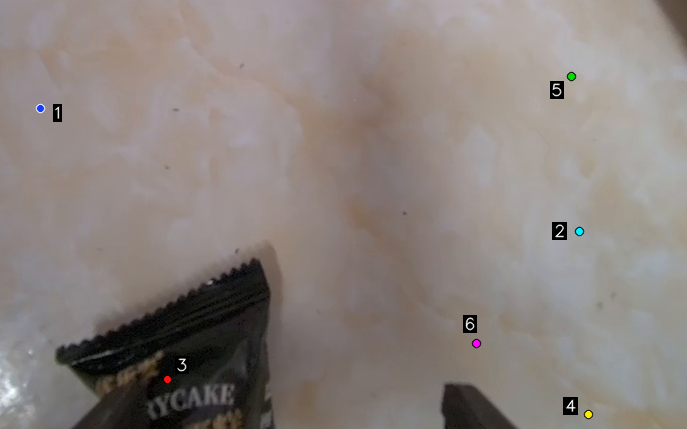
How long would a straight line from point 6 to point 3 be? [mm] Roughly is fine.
101 mm.
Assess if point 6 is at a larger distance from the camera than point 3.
Yep.
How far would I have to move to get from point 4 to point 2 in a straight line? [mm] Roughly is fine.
60 mm.
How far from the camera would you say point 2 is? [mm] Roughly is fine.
170 mm.
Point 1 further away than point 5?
Nope.
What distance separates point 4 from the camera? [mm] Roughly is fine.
163 mm.
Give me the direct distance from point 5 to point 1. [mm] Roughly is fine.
194 mm.
